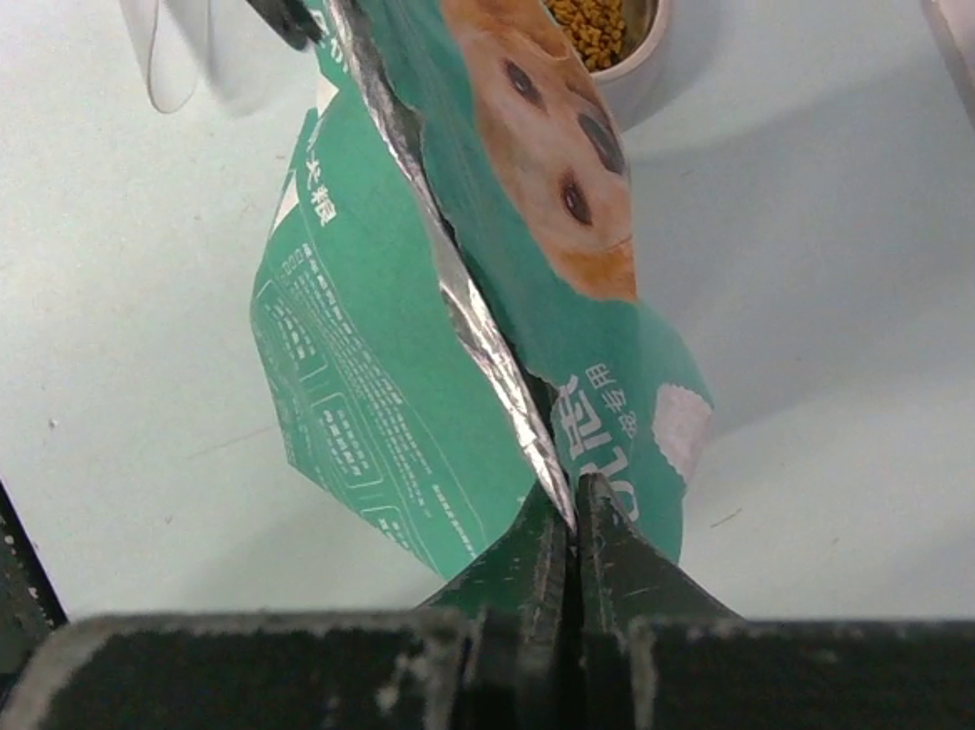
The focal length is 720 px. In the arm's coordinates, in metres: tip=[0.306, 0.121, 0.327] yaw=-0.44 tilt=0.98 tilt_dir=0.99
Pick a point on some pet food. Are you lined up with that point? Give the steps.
Pet food: pixel (410, 268)
Spot straight below the gripper: (476, 471)
Offset right in the picture ≈ -0.033 m
Offset up in the picture ≈ 0.050 m
Picture right, in the arm's axes = (cos(yaw), sin(yaw)) = (cos(-0.44), sin(-0.44)) = (0.905, -0.426)
Picture up, in the arm's axes = (-sin(yaw), cos(yaw)) = (0.426, 0.905)
Move = offset right × picture right + offset up × picture up = -0.033 × (0.905, -0.426) + 0.050 × (0.426, 0.905) = (-0.009, 0.059) m
Target = tip + move = (0.306, 0.121) + (-0.009, 0.059) = (0.297, 0.180) m
Distance to move = √((-0.009)² + 0.059²) = 0.060 m
Lined up (within 0.02 m)? 0.060 ≥ 0.02, so no
